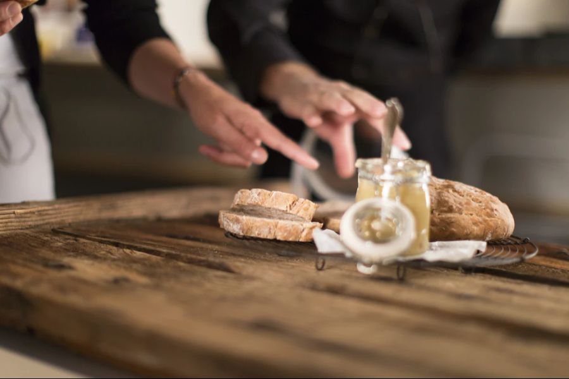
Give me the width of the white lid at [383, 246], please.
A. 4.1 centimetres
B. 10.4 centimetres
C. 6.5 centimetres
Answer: C
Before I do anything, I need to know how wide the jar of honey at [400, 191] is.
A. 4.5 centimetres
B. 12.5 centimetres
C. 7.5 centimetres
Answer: C
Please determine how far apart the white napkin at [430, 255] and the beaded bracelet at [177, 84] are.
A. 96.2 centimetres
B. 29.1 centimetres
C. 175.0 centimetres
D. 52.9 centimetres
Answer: D
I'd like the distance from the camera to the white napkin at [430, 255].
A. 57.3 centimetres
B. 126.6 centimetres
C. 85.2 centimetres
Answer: C
